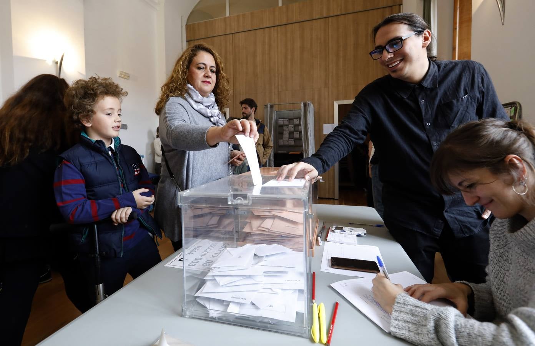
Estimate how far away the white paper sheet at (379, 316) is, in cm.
72.6
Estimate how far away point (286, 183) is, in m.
0.757
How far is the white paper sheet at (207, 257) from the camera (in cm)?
72.8
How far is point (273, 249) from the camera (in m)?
0.662
